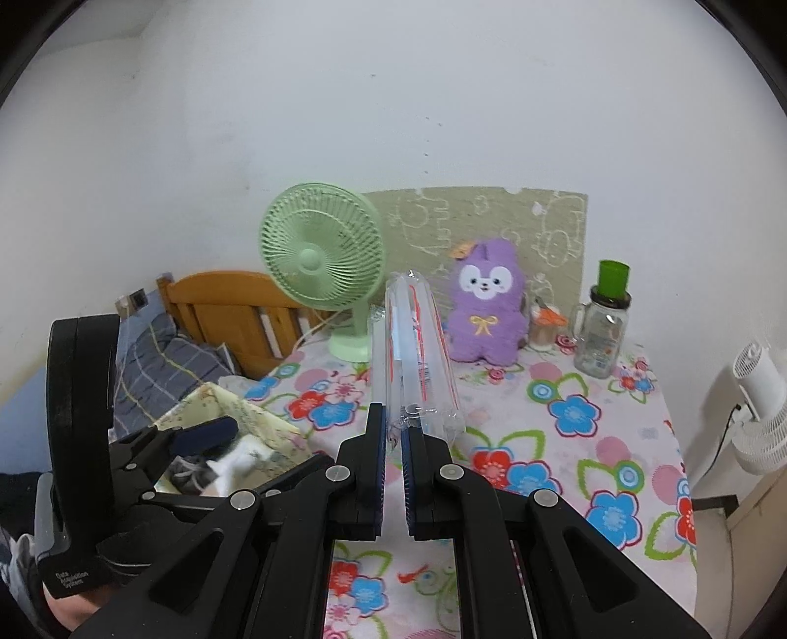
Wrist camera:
how wide would u say the purple plush toy is
[millimeters]
Answer: 120
Compare the depth of the green desk fan and the purple plush toy. Which is farther?
Answer: purple plush toy
